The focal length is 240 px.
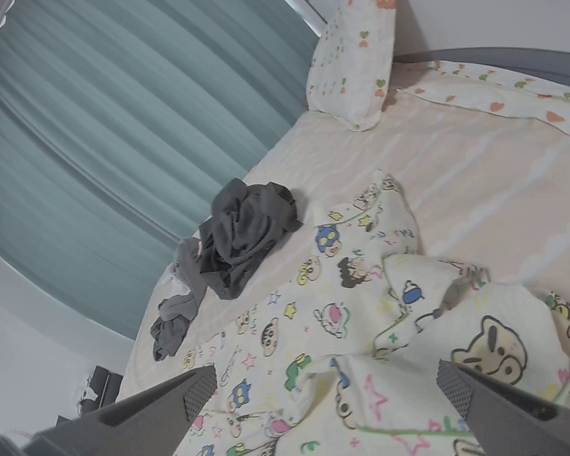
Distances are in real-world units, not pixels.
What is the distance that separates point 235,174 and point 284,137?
532 mm

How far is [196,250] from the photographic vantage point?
2.393ft

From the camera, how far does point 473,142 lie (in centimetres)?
24.2

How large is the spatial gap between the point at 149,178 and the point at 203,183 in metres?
0.39

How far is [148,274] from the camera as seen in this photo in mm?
1910

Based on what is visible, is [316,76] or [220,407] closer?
[220,407]

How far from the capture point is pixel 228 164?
1.55 meters

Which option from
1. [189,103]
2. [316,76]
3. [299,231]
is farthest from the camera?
[189,103]

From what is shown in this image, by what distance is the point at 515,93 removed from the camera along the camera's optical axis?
0.708 feet

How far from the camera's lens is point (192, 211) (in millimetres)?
1682

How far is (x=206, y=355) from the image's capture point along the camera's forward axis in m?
0.43

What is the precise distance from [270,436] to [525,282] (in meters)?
0.28

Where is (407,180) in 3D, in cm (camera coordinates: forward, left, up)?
(30.5, -17.1, 7.0)

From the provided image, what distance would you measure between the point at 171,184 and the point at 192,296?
1.17 metres

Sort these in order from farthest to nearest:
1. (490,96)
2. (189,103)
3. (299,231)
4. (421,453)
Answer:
(189,103) → (299,231) → (490,96) → (421,453)

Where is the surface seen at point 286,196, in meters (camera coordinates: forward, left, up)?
(0.546, -0.003, 0.071)

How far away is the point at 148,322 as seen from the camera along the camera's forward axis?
3.910ft

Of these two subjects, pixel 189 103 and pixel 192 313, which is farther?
pixel 189 103

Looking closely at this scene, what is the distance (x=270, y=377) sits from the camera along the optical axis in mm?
272

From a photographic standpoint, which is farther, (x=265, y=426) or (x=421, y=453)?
(x=265, y=426)

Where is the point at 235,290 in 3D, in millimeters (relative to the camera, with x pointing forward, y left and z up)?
(488, 106, -130)

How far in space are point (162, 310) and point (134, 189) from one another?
1291mm

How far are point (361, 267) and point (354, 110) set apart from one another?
17.68 inches
